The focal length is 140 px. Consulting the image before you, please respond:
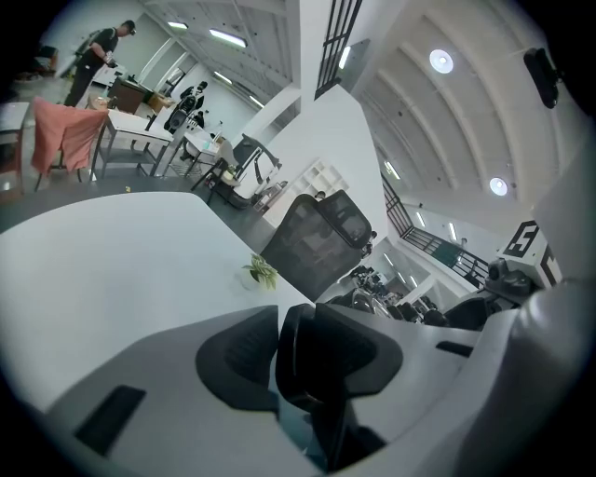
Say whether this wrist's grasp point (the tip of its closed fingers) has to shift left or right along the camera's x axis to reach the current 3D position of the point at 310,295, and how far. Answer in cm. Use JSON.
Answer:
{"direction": "right", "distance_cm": 8.0}

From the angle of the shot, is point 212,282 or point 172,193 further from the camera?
point 172,193

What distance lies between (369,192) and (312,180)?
148.0 cm

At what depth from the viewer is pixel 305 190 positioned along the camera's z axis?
3.181 metres

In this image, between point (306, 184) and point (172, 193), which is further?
point (306, 184)

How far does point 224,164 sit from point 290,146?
199.0cm

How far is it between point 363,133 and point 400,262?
475.6 centimetres

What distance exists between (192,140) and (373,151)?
374.6 centimetres

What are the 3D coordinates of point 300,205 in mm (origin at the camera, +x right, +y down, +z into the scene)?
(23, -135, 679)

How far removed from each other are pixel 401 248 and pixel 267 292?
578.5 centimetres

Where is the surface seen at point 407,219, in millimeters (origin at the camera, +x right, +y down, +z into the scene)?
(4370, -533, 4655)

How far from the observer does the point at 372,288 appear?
4301 millimetres

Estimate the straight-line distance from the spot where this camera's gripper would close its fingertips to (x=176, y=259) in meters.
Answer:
0.258

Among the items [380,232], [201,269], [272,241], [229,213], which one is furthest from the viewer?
[380,232]

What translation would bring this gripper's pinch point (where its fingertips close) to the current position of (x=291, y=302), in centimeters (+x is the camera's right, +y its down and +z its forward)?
(-1.9, 15.0, 27.8)

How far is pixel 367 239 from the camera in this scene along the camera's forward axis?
718 millimetres

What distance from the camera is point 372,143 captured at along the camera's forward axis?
2.868 meters

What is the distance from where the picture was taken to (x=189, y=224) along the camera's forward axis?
0.304 metres

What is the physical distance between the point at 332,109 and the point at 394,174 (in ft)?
14.296

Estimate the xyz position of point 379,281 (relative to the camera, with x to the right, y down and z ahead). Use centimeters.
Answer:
(308.2, 179.9, 458.5)

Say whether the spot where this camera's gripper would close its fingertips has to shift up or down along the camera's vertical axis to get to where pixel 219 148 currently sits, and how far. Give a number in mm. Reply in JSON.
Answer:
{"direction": "up", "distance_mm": 1114}

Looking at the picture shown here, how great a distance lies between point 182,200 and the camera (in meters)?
0.338

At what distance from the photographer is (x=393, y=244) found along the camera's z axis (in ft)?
16.058

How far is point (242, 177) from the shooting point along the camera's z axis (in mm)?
2013

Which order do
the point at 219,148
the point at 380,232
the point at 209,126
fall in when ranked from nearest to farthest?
the point at 219,148
the point at 380,232
the point at 209,126

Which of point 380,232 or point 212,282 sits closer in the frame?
point 212,282

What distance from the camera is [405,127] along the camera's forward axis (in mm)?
3583
